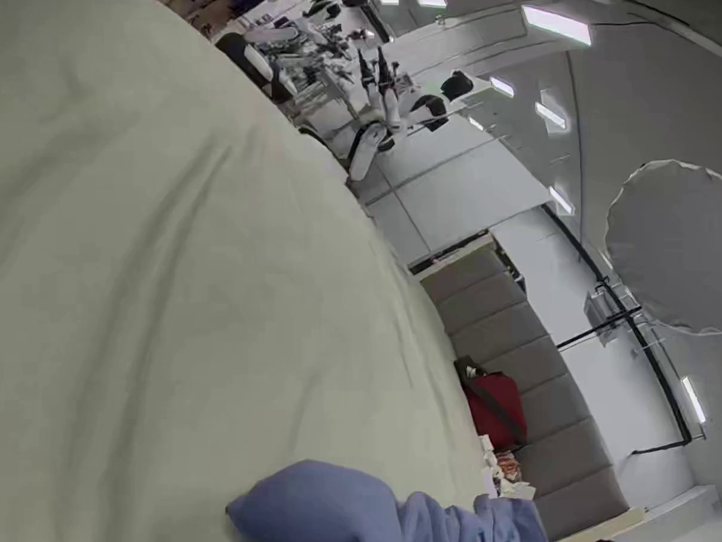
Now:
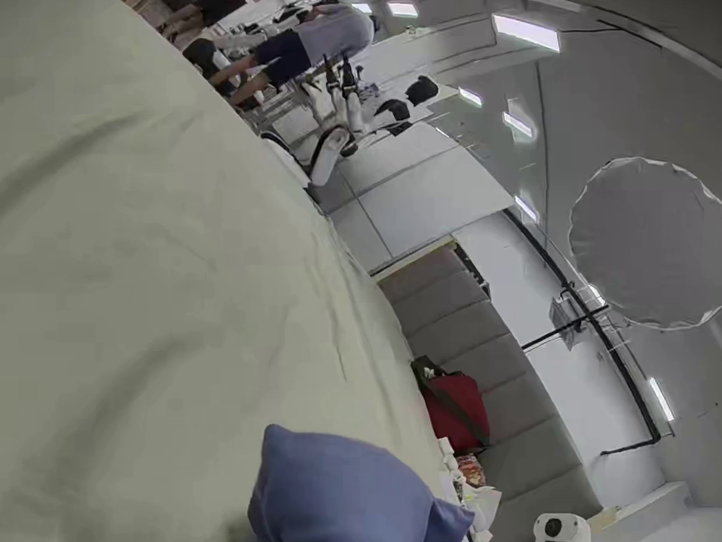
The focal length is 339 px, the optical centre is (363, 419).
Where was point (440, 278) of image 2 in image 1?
[481, 279]
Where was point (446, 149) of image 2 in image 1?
[481, 143]
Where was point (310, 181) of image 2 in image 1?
[348, 175]
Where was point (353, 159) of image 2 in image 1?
[390, 153]
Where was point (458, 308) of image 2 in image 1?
[498, 309]
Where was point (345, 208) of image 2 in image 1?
[382, 200]
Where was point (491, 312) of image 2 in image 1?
[530, 314]
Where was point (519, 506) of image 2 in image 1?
[552, 502]
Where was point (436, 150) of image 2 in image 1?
[472, 144]
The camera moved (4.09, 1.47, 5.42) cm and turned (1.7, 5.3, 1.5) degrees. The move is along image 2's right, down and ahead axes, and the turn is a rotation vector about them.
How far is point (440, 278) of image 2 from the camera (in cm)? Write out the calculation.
Match in image 1: (481, 279)
Lens distortion: too large to triangulate
Estimated depth ≈ 120.3 cm
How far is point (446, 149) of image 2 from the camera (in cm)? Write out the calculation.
Match in image 1: (481, 143)
Lens distortion: too large to triangulate
Estimated depth ≈ 267.0 cm
